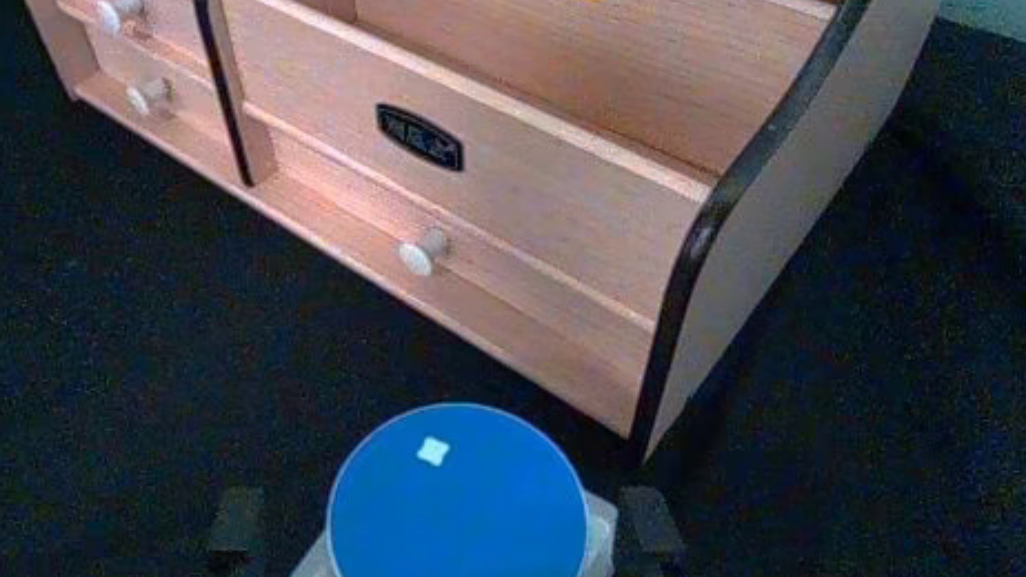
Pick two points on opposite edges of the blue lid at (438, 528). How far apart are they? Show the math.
Real size ≈ 4.9 cm
Opposite edges: (329, 528), (585, 528)
Size in the image = 585 - 329 = 256 px
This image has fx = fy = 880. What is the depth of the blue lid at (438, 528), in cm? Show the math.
Distance from the camera = focal length * real size / size in the image = 880 * 4.9 / 256 = 16.8 cm
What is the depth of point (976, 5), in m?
0.37
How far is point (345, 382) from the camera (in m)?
0.27
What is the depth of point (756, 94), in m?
0.23
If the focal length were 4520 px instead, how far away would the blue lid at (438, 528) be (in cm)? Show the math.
Distance from the camera = focal length * real size / size in the image = 4520 * 4.9 / 256 = 86.5 cm
